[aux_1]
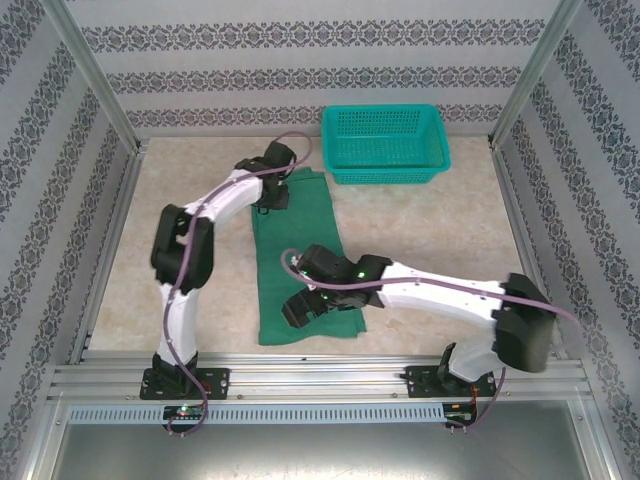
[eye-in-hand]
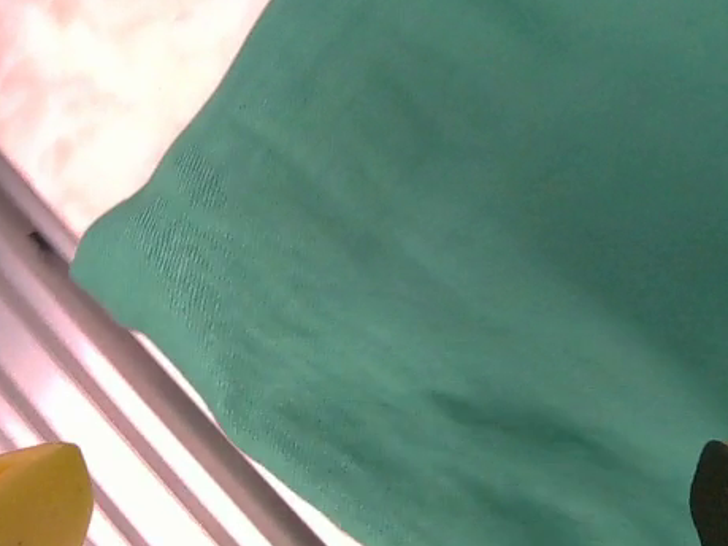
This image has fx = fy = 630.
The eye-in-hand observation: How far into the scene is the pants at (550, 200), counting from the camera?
I'd estimate 6.9 inches.
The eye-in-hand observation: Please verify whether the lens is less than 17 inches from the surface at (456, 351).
Yes
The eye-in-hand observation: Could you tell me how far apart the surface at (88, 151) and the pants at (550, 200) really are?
That's roughly 6.7 inches.
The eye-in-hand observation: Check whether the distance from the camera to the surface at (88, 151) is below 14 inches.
Yes
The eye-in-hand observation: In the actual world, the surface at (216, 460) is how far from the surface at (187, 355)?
That's roughly 1.5 inches.
